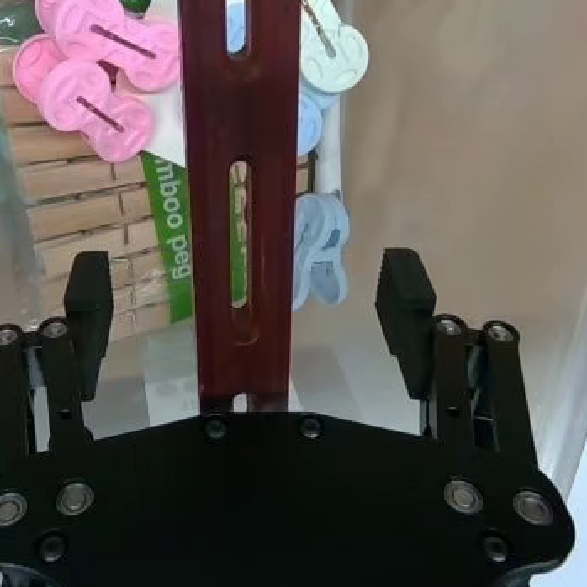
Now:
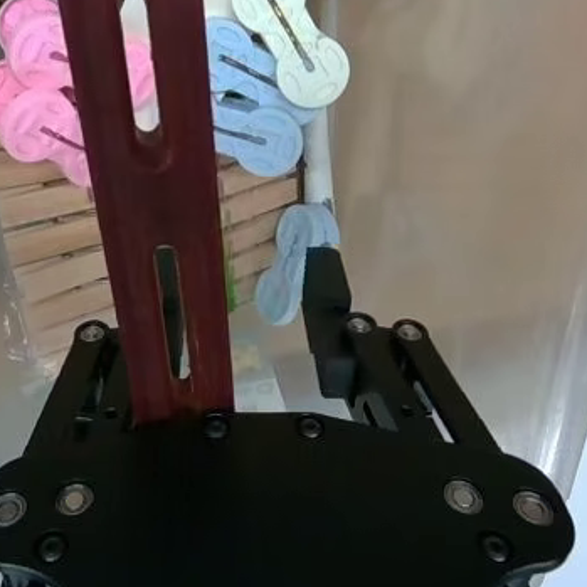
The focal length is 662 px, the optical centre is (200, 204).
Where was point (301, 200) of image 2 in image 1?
[312, 191]
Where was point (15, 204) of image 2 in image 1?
[41, 179]
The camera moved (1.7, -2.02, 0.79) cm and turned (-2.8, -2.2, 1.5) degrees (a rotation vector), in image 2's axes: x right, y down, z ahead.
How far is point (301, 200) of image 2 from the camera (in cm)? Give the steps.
Match in image 1: (312, 191)
Lens distortion: small
Without the rotation = (312, 191) rotated by (2.8, 2.2, -1.5) degrees = (338, 155)
Parallax in y = 155 − 200 = -45 px
Pixels from centre = 155 − 204 = -49 px
Depth = (focal length × move down − pixels from centre × move ahead) ÷ parallax = (662 × (-2.02) − (-49) × 0.79) ÷ (-45) = (-1337.24 − (-38.71)) ÷ (-45) = -1298.53 ÷ (-45) = 28.9 cm
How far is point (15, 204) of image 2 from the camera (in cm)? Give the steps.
Match in image 1: (41, 179)
Lens distortion: small
Without the rotation = (41, 179) rotated by (2.8, 2.2, -1.5) degrees = (66, 151)
Parallax in y = 151 − 204 = -53 px
Pixels from centre = 151 − 204 = -53 px
Depth = (focal length × move down − pixels from centre × move ahead) ÷ parallax = (662 × (-2.02) − (-53) × 0.79) ÷ (-53) = (-1337.24 − (-41.87)) ÷ (-53) = -1295.37 ÷ (-53) = 24.4 cm
